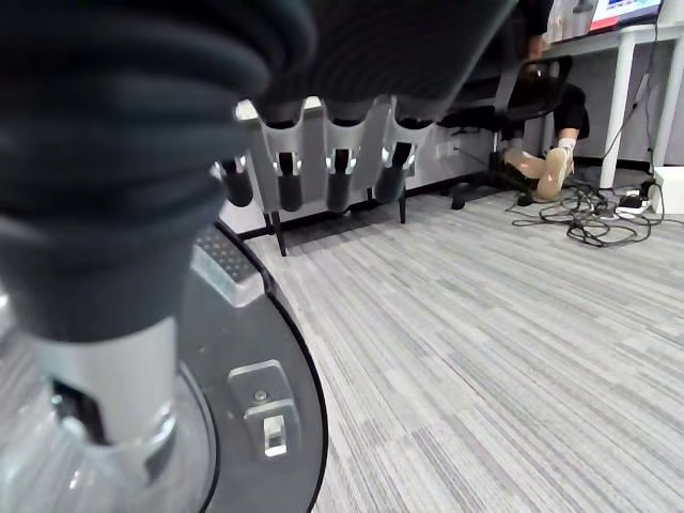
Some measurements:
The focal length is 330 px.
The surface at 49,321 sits 7.1 cm from the camera.
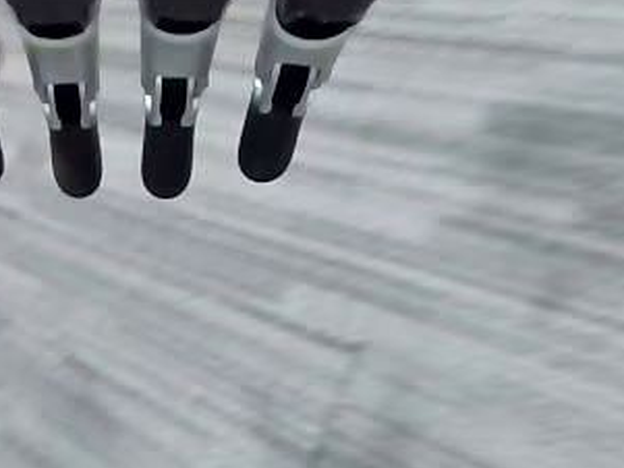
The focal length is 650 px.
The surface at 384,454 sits 59.2 cm from the camera.
